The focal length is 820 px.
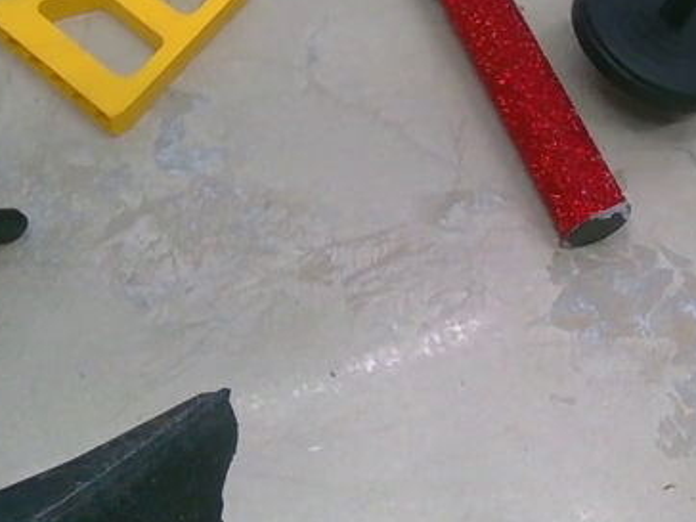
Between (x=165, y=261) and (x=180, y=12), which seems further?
(x=180, y=12)

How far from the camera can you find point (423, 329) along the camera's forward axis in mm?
402

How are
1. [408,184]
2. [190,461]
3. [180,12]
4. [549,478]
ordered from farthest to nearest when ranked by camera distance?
[180,12], [408,184], [549,478], [190,461]

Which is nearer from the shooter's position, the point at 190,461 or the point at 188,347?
the point at 190,461

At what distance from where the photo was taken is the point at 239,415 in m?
0.37

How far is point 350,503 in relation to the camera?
1.170 feet

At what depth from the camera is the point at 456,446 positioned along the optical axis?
37.3cm

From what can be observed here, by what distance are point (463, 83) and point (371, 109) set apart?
0.06 metres

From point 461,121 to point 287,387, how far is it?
18.9 cm

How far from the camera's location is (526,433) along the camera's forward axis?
378mm

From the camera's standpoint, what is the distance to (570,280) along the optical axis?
1.393 ft

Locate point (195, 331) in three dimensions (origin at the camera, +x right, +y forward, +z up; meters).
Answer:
(-0.066, 0.392, -0.032)

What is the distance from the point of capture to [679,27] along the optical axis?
0.46m

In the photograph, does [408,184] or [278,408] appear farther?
[408,184]

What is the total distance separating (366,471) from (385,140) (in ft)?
0.61

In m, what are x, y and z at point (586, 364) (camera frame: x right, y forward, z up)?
(0.119, 0.399, -0.052)

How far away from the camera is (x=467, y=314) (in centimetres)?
40.8

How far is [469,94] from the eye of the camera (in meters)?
0.48

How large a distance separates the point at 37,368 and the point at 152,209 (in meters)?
0.09

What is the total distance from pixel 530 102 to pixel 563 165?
0.04 m

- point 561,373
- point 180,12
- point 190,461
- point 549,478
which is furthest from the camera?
point 180,12

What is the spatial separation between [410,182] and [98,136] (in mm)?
157

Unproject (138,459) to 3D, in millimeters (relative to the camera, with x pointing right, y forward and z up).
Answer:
(-27, 117, -27)
